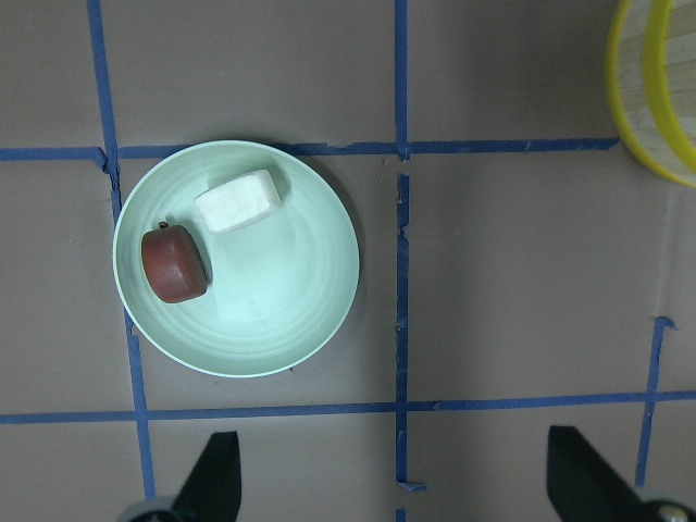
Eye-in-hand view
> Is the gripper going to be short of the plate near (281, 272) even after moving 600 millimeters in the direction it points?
no
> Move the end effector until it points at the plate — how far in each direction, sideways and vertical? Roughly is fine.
76 millimeters to the left, 17 millimeters up
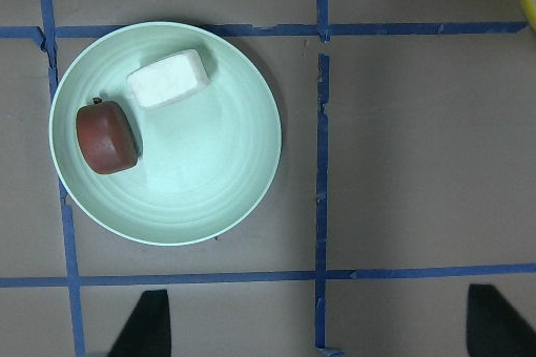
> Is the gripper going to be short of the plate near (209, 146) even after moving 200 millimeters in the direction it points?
yes
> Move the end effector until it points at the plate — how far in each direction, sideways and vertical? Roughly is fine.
77 millimeters to the left, 6 millimeters up
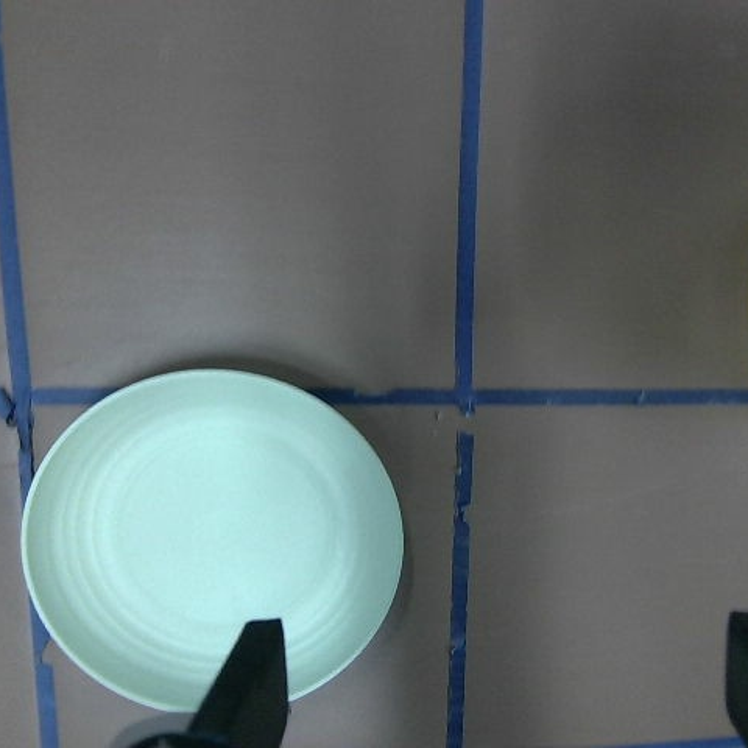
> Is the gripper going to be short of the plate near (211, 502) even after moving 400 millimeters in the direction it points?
no
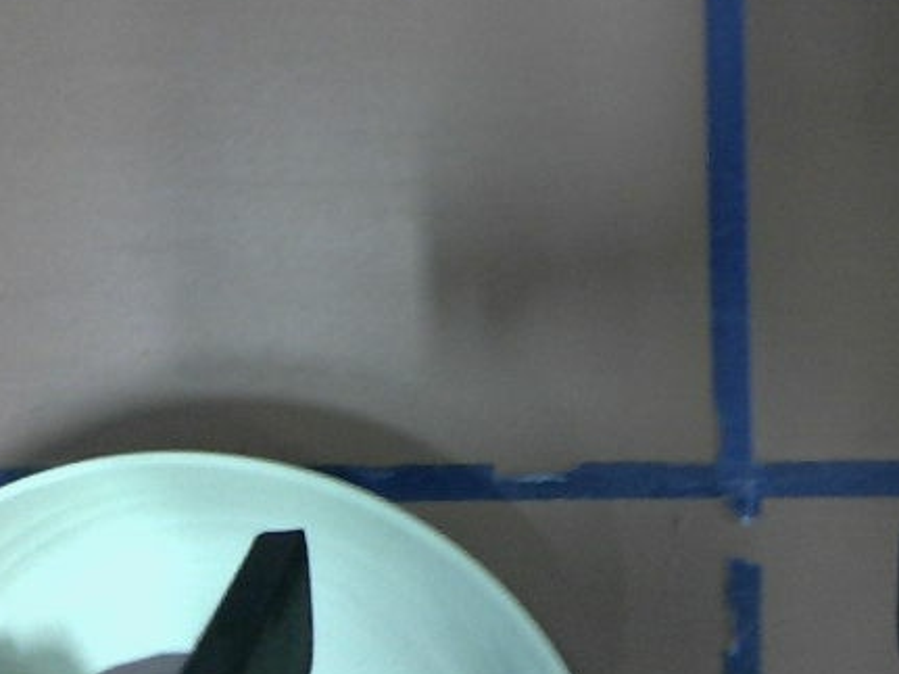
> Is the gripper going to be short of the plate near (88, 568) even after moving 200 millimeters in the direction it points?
no
